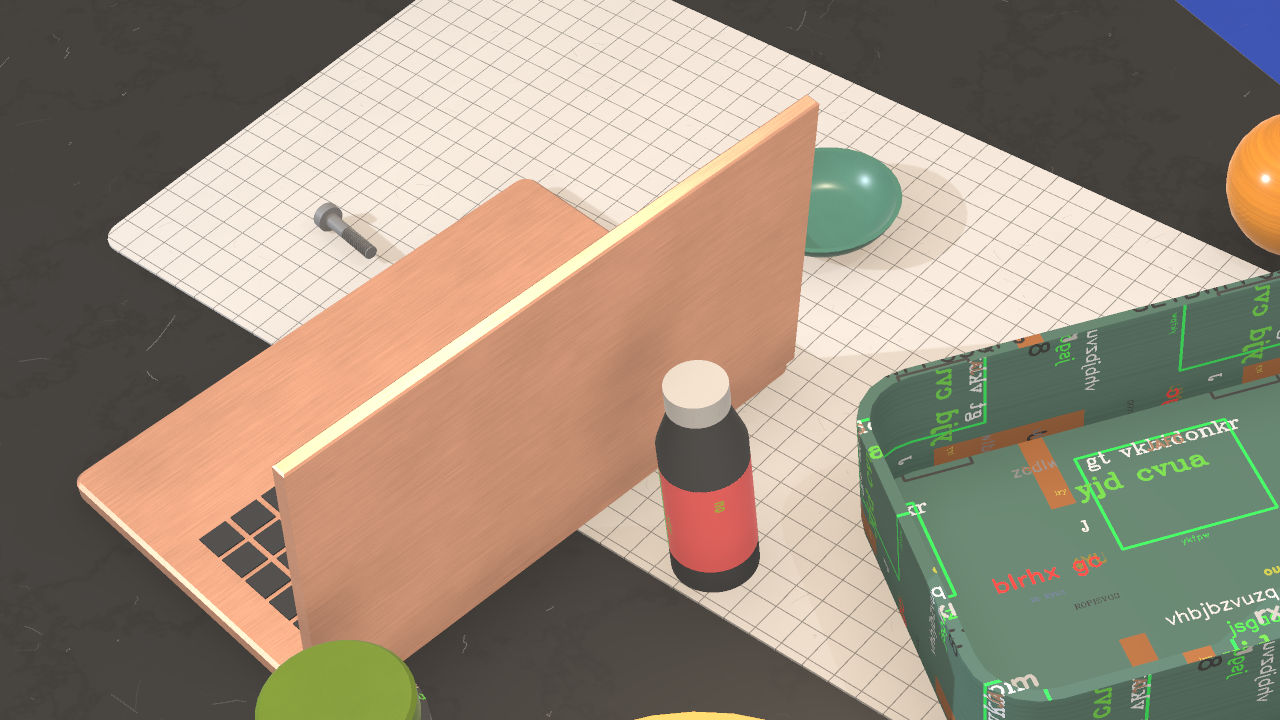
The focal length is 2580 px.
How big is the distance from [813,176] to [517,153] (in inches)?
6.76

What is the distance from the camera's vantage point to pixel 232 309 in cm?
138.8

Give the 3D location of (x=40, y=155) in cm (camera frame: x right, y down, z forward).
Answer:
(-34.7, -11.8, 149.6)

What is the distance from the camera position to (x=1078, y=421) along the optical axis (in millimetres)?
1265

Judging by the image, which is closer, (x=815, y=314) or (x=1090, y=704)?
(x=1090, y=704)

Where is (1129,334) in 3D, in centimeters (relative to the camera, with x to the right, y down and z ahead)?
(23.3, -1.2, 123.0)

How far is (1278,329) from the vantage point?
1257mm

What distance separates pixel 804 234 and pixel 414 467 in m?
0.24

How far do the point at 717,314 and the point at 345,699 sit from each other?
269mm

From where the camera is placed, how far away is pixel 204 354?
1368 mm

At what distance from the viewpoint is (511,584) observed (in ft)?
4.06

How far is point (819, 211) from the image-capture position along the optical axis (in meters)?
1.39

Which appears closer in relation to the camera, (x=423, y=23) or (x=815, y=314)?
(x=815, y=314)

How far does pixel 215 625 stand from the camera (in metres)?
1.24

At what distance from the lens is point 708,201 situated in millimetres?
1145

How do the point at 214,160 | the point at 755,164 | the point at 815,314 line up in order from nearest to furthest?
1. the point at 755,164
2. the point at 815,314
3. the point at 214,160

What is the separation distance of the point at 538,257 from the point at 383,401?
1.088ft
